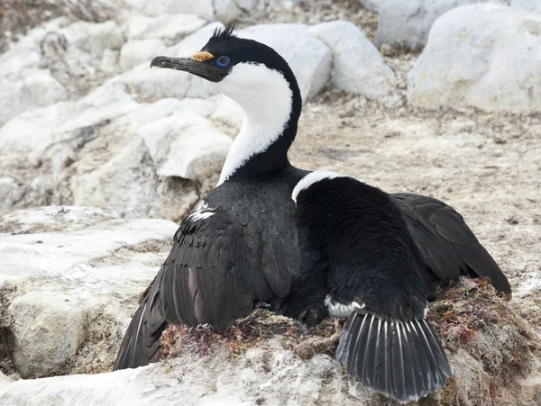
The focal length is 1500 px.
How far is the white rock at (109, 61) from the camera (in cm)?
2097.7
